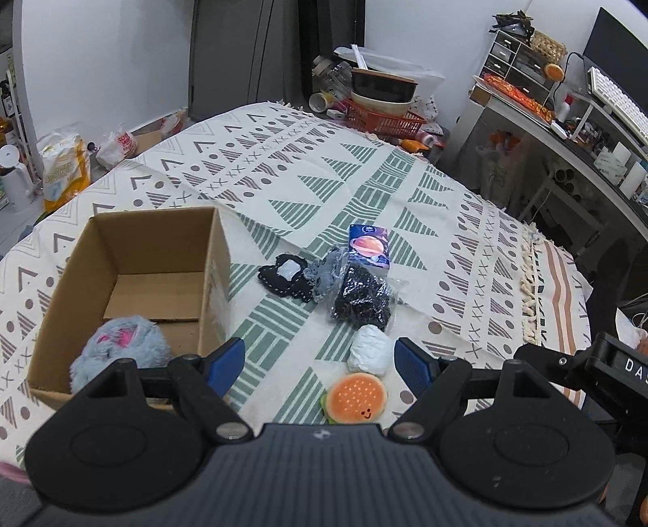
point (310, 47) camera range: 67.5 cm
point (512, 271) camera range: 45.3 cm
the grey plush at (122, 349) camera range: 20.4 cm
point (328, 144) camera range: 58.2 cm
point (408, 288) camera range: 37.1 cm
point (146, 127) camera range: 123.0 cm
